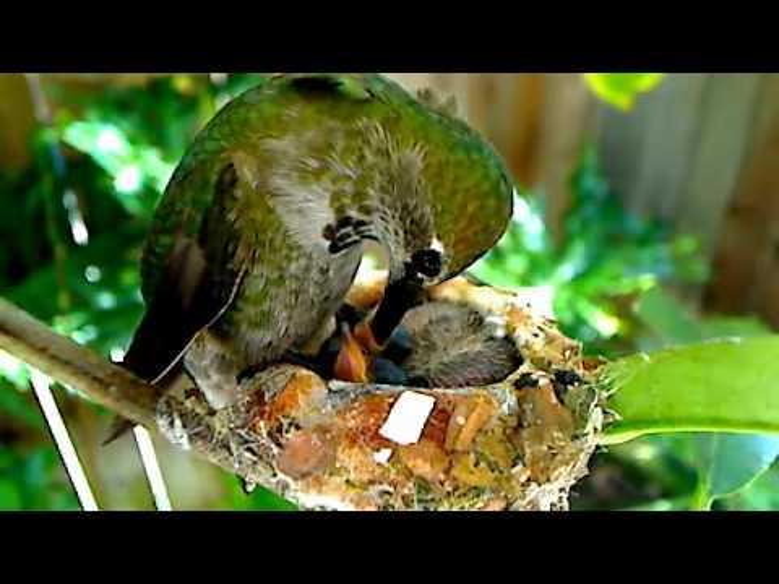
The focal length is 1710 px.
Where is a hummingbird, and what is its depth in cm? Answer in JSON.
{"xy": [309, 226], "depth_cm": 18.4}
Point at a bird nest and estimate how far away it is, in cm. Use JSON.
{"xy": [414, 420], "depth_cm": 16.4}
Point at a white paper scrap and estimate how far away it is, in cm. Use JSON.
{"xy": [408, 417], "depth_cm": 16.4}
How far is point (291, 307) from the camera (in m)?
0.190
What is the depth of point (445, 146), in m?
0.176
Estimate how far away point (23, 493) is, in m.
0.256
